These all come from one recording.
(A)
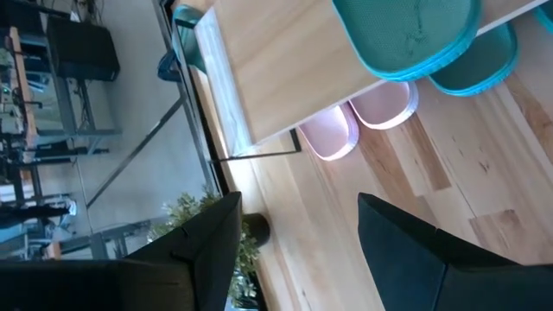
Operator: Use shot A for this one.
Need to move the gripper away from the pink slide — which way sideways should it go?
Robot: left
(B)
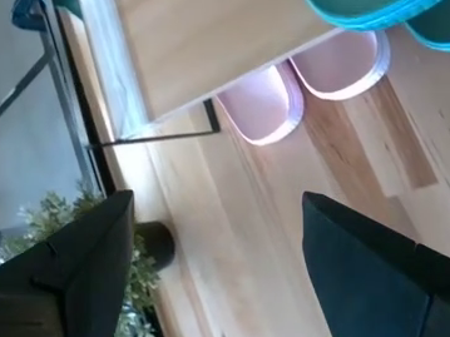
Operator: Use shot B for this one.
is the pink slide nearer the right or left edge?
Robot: right
